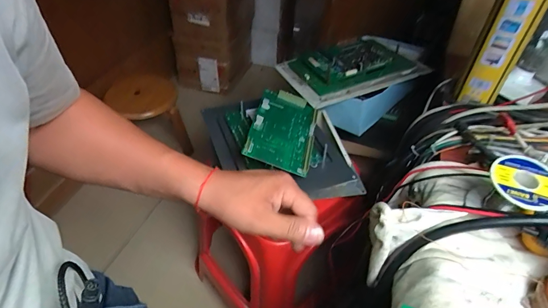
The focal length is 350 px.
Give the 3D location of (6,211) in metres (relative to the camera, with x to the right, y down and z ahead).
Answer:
(-0.162, 0.035, 0.204)

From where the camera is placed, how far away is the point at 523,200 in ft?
1.159

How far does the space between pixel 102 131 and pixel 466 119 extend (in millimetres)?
504

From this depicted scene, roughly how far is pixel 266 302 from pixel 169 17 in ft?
4.366

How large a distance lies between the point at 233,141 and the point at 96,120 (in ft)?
1.192

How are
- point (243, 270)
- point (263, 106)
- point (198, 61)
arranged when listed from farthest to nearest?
point (198, 61), point (243, 270), point (263, 106)

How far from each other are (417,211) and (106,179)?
1.143ft

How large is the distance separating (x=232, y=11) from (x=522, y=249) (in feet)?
4.891

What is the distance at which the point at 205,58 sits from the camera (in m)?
1.581

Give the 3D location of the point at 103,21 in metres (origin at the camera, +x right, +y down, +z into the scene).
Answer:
(-0.900, -0.694, 1.814)

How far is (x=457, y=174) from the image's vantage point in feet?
1.477

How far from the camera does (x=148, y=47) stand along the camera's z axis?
5.812 ft

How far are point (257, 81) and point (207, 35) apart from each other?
33.7 centimetres

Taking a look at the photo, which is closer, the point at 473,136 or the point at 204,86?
the point at 473,136

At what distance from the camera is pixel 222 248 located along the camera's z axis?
97.3 cm

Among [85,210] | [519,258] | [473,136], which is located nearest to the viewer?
[519,258]

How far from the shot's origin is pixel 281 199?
351 millimetres

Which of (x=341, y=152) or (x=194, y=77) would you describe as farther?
(x=194, y=77)

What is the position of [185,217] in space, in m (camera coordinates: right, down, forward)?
(-0.248, 0.179, 0.962)

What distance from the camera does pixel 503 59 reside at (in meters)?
0.543

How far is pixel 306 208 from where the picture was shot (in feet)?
1.166

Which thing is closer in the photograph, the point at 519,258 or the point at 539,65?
the point at 519,258

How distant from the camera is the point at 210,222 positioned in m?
0.968
